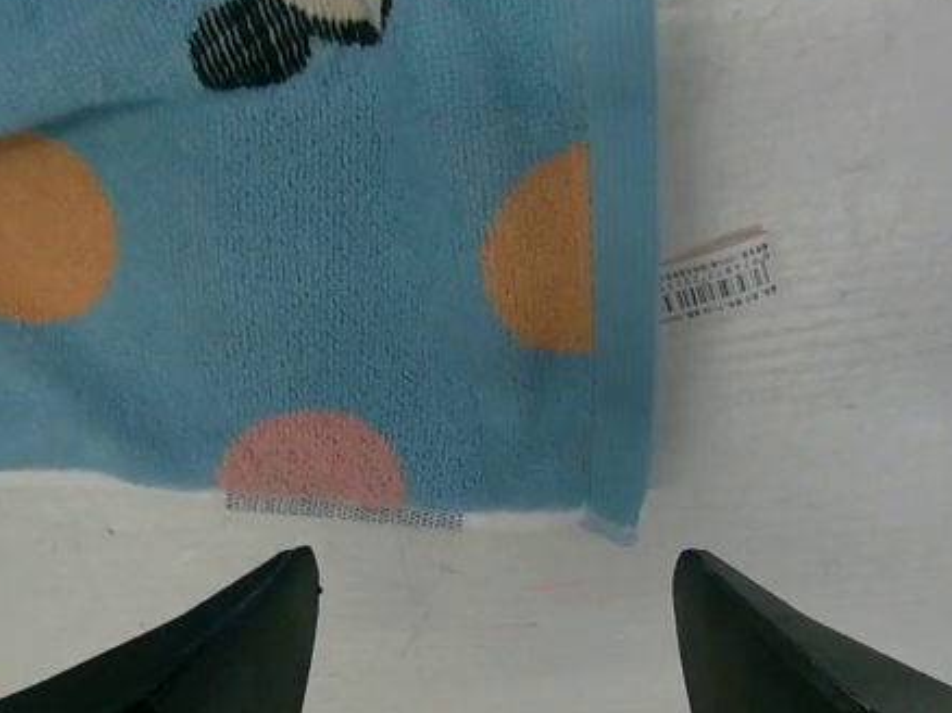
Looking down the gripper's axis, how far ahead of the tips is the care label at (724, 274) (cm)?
6.9 centimeters

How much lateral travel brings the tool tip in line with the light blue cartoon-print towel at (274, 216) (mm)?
left by 49 millimeters

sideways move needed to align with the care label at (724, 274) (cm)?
right by 5.0 centimeters

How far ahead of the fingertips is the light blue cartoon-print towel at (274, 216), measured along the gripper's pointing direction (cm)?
8.1 centimeters

